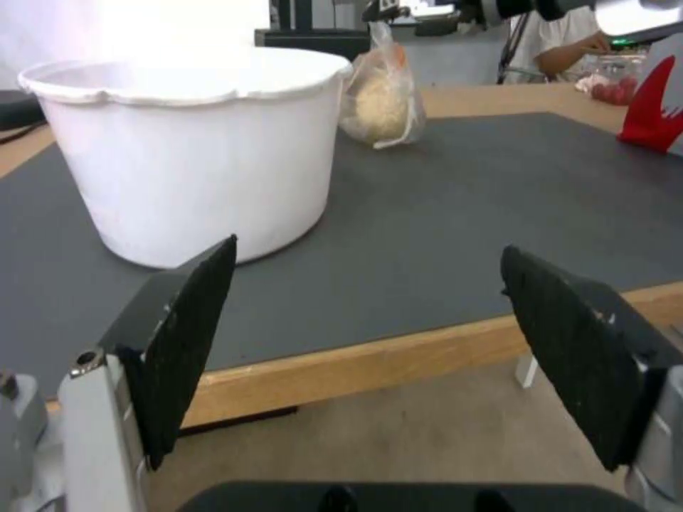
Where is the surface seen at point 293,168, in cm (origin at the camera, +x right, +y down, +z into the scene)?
(-3.5, -4.7, 25.0)

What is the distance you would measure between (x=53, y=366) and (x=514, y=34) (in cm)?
253.3

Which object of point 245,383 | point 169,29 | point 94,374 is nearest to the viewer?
point 94,374

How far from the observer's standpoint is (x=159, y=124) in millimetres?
197

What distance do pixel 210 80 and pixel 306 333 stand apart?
0.273 metres

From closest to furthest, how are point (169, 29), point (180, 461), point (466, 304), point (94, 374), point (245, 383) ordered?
point (94, 374) < point (245, 383) < point (466, 304) < point (169, 29) < point (180, 461)

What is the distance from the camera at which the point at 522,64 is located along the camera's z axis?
2.100 metres

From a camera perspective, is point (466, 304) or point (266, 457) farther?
point (266, 457)

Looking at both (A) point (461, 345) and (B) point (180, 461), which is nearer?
(A) point (461, 345)

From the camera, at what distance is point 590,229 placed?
0.296 m

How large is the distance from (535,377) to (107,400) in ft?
5.148

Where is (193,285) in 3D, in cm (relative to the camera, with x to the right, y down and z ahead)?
(-4.2, 0.6, 9.9)

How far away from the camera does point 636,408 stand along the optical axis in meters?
0.078

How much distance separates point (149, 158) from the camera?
0.677 ft

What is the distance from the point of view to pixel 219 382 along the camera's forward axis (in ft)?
0.597

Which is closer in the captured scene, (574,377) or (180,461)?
(574,377)

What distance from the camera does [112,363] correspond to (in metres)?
0.075

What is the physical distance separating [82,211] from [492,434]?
1251 millimetres

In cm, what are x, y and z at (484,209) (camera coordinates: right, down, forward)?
(13.3, -3.3, 32.6)

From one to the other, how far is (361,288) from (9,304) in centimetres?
22.2

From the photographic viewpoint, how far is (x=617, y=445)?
0.083 metres

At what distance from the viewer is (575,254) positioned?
0.873 ft
